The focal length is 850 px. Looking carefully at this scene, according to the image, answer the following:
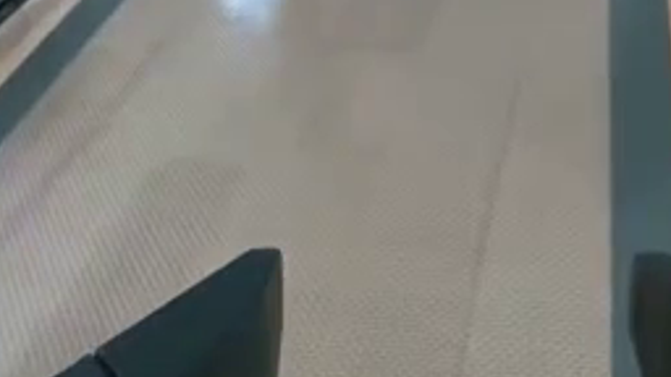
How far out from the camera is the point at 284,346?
10.03 inches

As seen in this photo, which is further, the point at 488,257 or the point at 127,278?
the point at 127,278

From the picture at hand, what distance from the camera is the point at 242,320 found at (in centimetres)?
8.5

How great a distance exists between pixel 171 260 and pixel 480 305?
106 millimetres

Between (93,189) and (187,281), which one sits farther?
(93,189)

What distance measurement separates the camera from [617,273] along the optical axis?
252 mm

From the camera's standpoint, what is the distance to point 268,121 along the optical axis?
0.342 m

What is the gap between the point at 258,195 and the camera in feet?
1.013

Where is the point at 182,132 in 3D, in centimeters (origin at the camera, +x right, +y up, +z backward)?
(-6.1, 2.3, -34.7)

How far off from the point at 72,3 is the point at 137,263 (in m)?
0.215

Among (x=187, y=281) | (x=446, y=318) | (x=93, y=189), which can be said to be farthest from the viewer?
(x=93, y=189)

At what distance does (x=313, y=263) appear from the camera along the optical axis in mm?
279

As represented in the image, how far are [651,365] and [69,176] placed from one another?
277mm

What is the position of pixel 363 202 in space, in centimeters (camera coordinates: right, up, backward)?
(1.0, -0.5, -29.7)

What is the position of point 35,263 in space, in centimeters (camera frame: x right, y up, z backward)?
(-10.4, -2.5, -30.2)

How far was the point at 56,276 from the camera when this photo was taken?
295 millimetres

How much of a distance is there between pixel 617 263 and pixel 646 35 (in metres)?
0.130

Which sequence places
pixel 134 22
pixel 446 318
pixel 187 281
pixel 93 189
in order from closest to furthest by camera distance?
pixel 446 318 → pixel 187 281 → pixel 93 189 → pixel 134 22

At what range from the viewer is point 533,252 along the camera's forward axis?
26.5 centimetres

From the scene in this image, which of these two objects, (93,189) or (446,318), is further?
(93,189)

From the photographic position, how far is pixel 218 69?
37.9 centimetres

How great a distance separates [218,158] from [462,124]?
94 mm
